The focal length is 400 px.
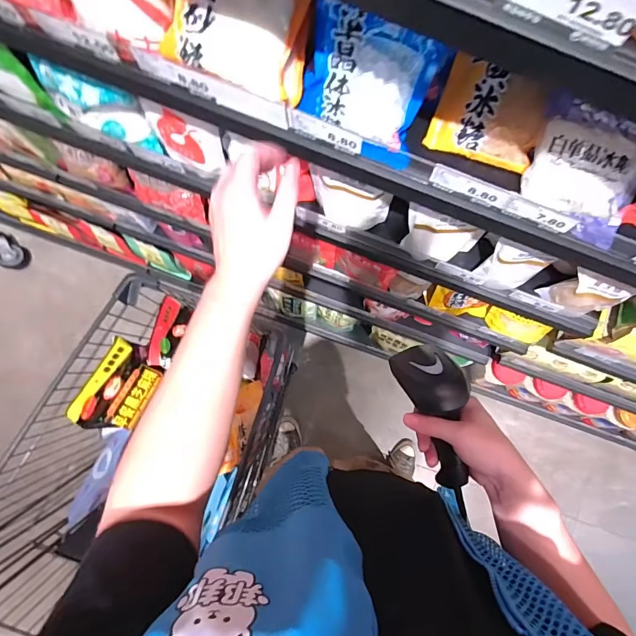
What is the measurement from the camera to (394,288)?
936mm

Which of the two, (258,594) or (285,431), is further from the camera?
(285,431)

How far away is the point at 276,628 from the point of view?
19.1 centimetres

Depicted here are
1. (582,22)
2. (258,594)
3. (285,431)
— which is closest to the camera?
(258,594)

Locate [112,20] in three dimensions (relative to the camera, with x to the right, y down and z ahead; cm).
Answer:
(-21.1, -30.6, 50.4)

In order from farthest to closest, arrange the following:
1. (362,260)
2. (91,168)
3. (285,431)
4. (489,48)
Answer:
(285,431) → (91,168) → (362,260) → (489,48)

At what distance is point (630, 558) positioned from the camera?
1.403 meters

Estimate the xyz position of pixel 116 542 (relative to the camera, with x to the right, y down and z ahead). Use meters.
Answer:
(-0.148, 0.171, 0.293)

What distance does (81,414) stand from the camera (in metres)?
0.829

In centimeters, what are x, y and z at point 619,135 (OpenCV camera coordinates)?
(33.1, -19.3, 42.8)

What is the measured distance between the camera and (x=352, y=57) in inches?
17.78

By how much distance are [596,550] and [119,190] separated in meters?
2.090

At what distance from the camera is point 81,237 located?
138.9cm

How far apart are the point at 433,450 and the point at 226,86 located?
47.5 centimetres

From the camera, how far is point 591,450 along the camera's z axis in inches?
51.36

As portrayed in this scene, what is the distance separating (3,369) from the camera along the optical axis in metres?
1.487

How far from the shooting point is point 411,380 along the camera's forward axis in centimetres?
42.9

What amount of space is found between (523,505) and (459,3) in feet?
1.424

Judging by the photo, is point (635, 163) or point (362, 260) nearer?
point (635, 163)

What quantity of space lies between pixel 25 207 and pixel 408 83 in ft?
4.339

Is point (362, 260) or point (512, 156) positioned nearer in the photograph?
point (512, 156)

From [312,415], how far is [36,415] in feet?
2.921

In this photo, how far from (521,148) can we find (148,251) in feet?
3.683
